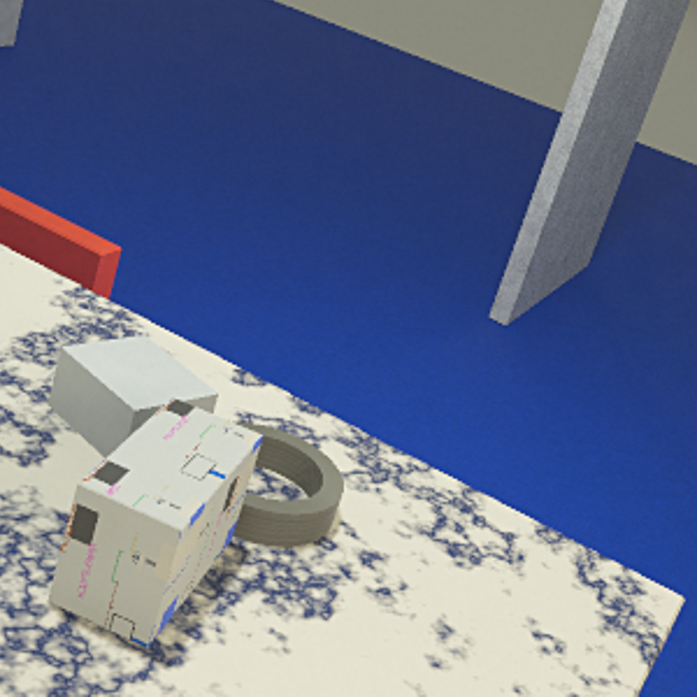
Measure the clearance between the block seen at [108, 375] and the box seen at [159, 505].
approximately 3.4 cm
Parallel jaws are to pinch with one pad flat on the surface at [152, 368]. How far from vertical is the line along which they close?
approximately 0 degrees
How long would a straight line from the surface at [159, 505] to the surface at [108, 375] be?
approximately 19.0 cm
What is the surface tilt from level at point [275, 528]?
approximately 90 degrees
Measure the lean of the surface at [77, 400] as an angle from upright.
approximately 0 degrees
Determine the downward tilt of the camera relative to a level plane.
approximately 24 degrees
